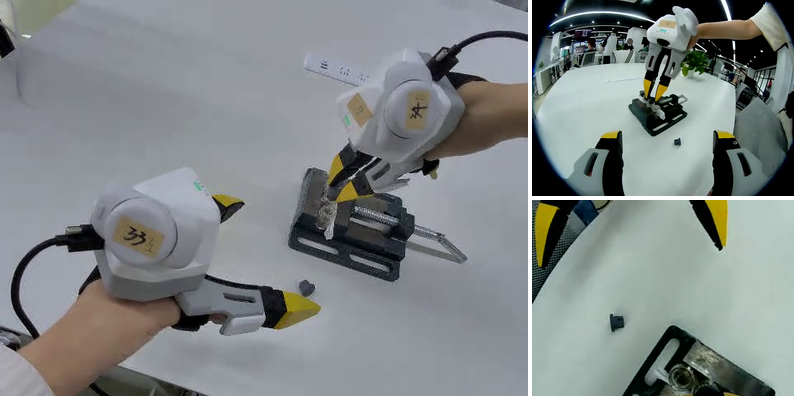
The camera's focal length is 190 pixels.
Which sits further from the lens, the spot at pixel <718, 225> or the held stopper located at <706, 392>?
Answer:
the spot at pixel <718, 225>
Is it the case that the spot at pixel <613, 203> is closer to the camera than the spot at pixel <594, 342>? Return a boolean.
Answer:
false
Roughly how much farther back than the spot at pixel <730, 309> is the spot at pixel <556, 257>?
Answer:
66 mm
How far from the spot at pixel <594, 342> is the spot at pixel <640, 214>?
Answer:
174 mm
